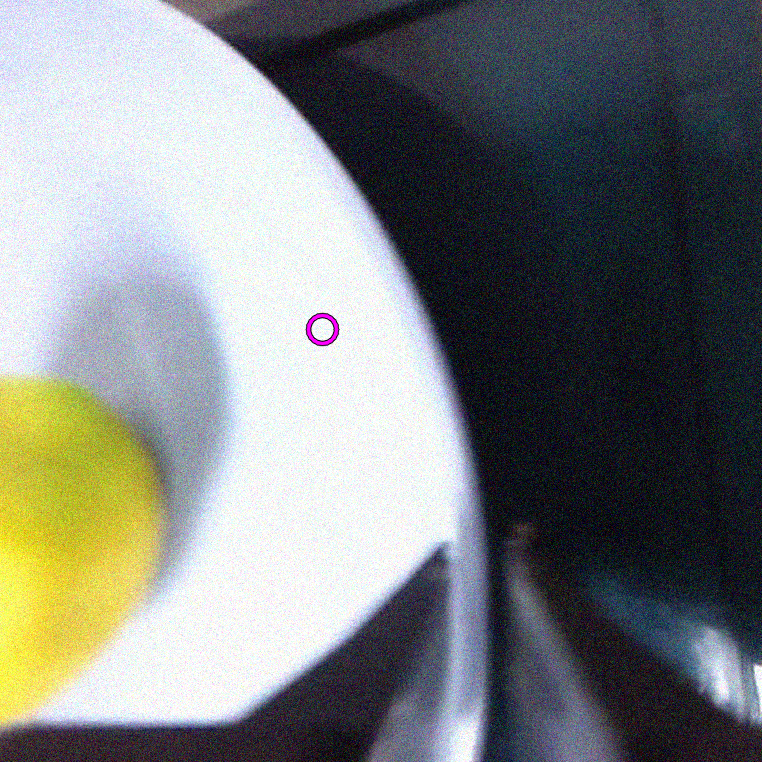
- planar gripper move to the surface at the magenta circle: Left by 1.2 in, then up by 1.2 in
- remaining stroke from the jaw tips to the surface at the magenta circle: 1.6 in
